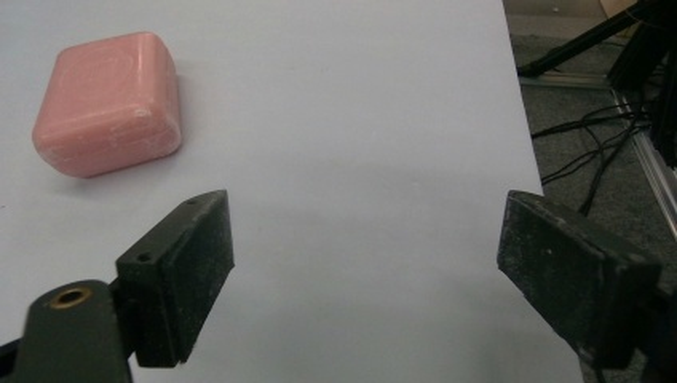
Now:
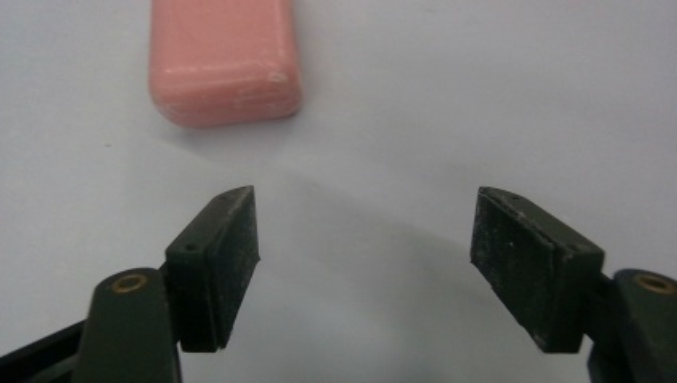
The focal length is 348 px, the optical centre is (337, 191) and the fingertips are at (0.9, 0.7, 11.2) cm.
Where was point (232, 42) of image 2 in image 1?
[107, 96]
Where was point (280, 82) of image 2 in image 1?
[144, 116]
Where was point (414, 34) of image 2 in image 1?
[279, 84]
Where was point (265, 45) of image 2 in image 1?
[131, 92]
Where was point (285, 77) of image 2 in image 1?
[149, 112]
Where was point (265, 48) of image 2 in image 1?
[131, 94]
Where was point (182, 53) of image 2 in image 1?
[63, 110]
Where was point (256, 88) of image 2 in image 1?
[125, 124]
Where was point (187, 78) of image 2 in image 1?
[65, 126]
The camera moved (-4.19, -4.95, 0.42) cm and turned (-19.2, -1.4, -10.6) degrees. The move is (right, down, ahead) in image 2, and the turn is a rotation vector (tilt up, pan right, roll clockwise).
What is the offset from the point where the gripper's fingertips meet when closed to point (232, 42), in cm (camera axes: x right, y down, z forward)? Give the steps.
Match in image 1: (107, 96)
Lens distortion: small
Corrected for the turn = (107, 96) rotated by (19.2, 1.4, 10.6) degrees = (113, -96)
Shift in y = -96 - 42 = -138 px
Pixels from centre = -96 - 191 = -287 px
Depth = (focal length * move down - pixels from centre * move ahead) / shift = (348 * (-4.95) - (-287) * 0.42) / (-138) = (-1722.6 - (-120.54)) / (-138) = -1602.06 / (-138) = 11.6 cm
Right of the camera = (x - centre x) * depth / focal length = (232 - 337) * 11.6 / 348 = -3.5 cm
Down from the camera = (y - centre y) * depth / focal length = (42 - 191) * 11.6 / 348 = -5.0 cm
Offset = (right, down, depth) - fingertips = (-3.5, -5.0, 11.6) - (0.9, 0.7, 11.2) = (-4.4, -5.7, 0.4) cm
Between the fingers? no
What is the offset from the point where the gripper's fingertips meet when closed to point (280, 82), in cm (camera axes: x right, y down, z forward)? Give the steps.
Match in image 1: (144, 116)
Lens distortion: small
Corrected for the turn = (144, 116) rotated by (19.2, 1.4, 10.6) degrees = (156, -60)
Shift in y = -60 - 82 = -142 px
Pixels from centre = -60 - 191 = -251 px
Depth = (focal length * move down - pixels from centre * move ahead) / shift = (348 * (-4.95) - (-251) * 0.42) / (-142) = (-1722.6 - (-105.42)) / (-142) = -1617.18 / (-142) = 11.4 cm
Right of the camera = (x - centre x) * depth / focal length = (280 - 337) * 11.4 / 348 = -1.9 cm
Down from the camera = (y - centre y) * depth / focal length = (82 - 191) * 11.4 / 348 = -3.6 cm
Offset = (right, down, depth) - fingertips = (-1.9, -3.6, 11.4) - (0.9, 0.7, 11.2) = (-2.8, -4.3, 0.2) cm
Between the fingers? no
